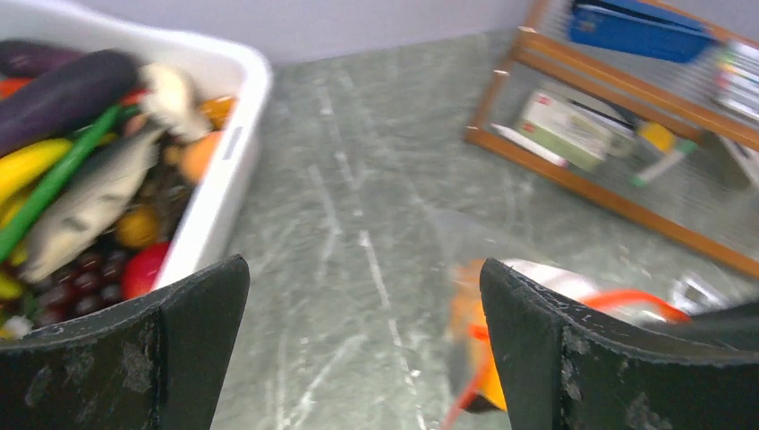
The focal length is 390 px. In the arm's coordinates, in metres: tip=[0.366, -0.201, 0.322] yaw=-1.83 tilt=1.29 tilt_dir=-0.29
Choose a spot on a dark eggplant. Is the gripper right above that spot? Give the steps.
Dark eggplant: pixel (64, 98)
Spot straight below the gripper: (347, 341)
Error right in the picture ≈ -0.276 m
Error up in the picture ≈ 0.198 m
Picture right, in the arm's axes = (cos(yaw), sin(yaw)) = (cos(-1.83), sin(-1.83)) = (-0.256, -0.967)
Picture up, in the arm's axes = (-sin(yaw), cos(yaw)) = (0.967, -0.256)
Move = error right × picture right + error up × picture up = -0.276 × (-0.256, -0.967) + 0.198 × (0.967, -0.256) = (0.262, 0.216) m
New position = tip + move = (0.366, -0.201) + (0.262, 0.216) = (0.628, 0.015) m
Distance to move = √(0.262² + 0.216²) = 0.340 m
Lined up (within 0.02 m)? 0.340 ≥ 0.02, so no
